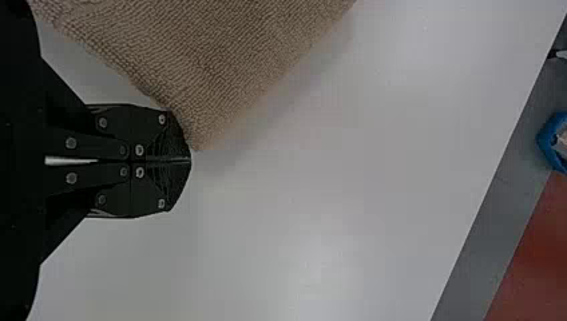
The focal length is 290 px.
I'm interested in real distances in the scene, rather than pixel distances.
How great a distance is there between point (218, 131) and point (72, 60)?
0.103m

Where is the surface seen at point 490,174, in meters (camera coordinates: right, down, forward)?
(0.224, 0.017, 0.319)

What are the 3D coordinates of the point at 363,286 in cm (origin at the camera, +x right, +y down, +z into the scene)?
(7.6, 12.9, 29.3)

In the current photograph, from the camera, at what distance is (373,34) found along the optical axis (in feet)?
0.813

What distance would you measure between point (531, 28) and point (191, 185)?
371mm

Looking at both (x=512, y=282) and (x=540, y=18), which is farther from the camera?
(x=512, y=282)

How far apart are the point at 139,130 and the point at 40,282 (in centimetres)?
14.9

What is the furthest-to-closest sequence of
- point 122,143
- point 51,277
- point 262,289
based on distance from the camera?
1. point 262,289
2. point 51,277
3. point 122,143

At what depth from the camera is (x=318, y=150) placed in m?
0.251

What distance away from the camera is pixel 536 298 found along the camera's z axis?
1752 millimetres

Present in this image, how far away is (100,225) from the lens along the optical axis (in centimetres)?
20.8

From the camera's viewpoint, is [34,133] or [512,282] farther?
[512,282]

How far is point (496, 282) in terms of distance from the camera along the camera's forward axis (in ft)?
5.284

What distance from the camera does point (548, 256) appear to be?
172.1 cm

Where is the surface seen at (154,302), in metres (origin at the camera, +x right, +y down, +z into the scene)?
(-0.107, 0.115, 0.230)

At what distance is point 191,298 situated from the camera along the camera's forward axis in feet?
0.785

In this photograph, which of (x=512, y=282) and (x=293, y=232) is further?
(x=512, y=282)

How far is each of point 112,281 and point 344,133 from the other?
21.9 centimetres

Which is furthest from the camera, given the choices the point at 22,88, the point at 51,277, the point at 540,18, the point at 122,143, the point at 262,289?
the point at 540,18

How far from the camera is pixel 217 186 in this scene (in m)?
0.230

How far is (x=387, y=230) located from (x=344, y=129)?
0.115 m

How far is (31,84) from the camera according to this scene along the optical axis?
0.102 m
